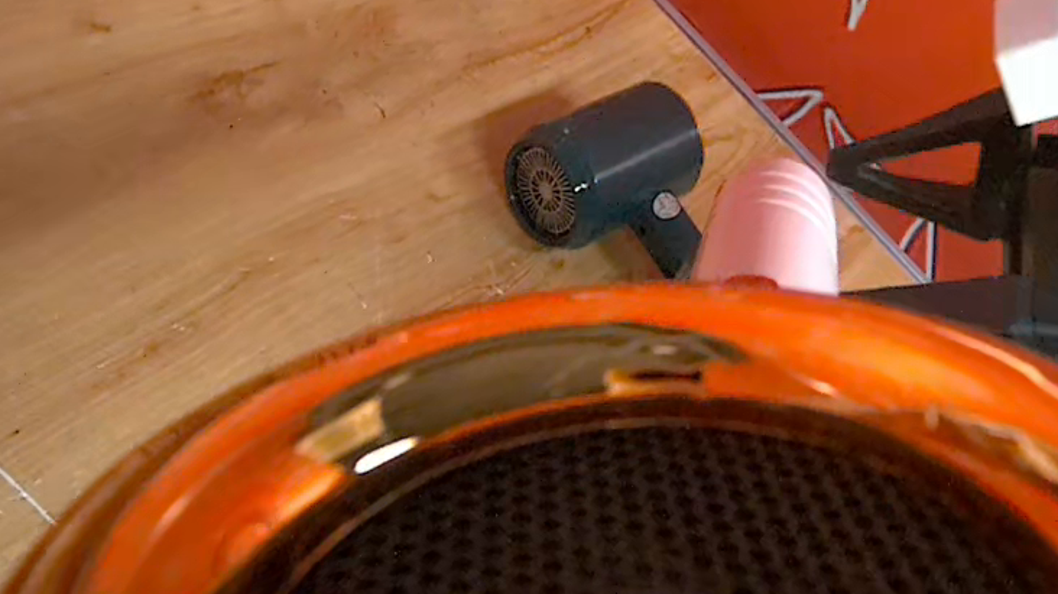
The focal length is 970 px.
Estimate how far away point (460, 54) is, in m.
0.58
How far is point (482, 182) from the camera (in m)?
0.55
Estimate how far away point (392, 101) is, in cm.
53.3
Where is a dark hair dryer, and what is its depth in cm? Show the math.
Position in the image: (606, 159)
Edge pixels: (503, 174), (697, 181)
Size in pixels = √((697 - 503)² + (181 - 174)²) = 194 px
Physical size ≈ 11.2 cm
Distance = focal length × physical size / size in pixels = 970 × 11.2 / 194 = 56.0 cm
